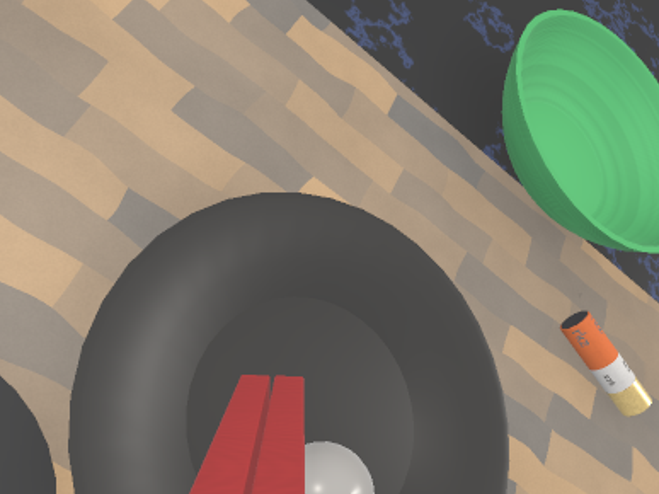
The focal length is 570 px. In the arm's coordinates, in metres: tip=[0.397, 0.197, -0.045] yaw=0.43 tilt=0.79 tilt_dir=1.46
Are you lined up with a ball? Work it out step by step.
Ball: at (338, 488)
Spot straight below the gripper: (201, 441)
Offset right in the image ~ 0.029 m
Offset up in the image ~ -0.012 m
Image right, in the arm's axes = (cos(yaw), sin(yaw)) = (cos(0.43), sin(0.43)) = (0.909, 0.417)
Image up, in the arm's axes = (-sin(yaw), cos(yaw)) = (-0.417, 0.909)
Move = offset right * image right + offset up * image up = 0.029 * (0.909, 0.417) + (-0.012) * (-0.417, 0.909) = (0.031, 0.001) m
Goal = tip + move = (0.397, 0.197) + (0.031, 0.001) = (0.428, 0.198) m
Distance to move = sqrt(0.031**2 + 0.001**2) = 0.031 m
Lined up (within 0.02 m)? 0.031 >= 0.02, so no
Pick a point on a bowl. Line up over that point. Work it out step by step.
Bowl: at (596, 137)
Spot straight below the gripper: (201, 441)
Offset right in the image ~ 0.199 m
Offset up in the image ~ 0.172 m
Image right, in the arm's axes = (cos(yaw), sin(yaw)) = (cos(0.43), sin(0.43)) = (0.909, 0.417)
Image up, in the arm's axes = (-sin(yaw), cos(yaw)) = (-0.417, 0.909)
Move = offset right * image right + offset up * image up = 0.199 * (0.909, 0.417) + 0.172 * (-0.417, 0.909) = (0.109, 0.239) m
Goal = tip + move = (0.397, 0.197) + (0.109, 0.239) = (0.506, 0.436) m
Distance to move = sqrt(0.109**2 + 0.239**2) = 0.263 m
Lined up before the move (within 0.02 m)? 0.263 >= 0.02, so no
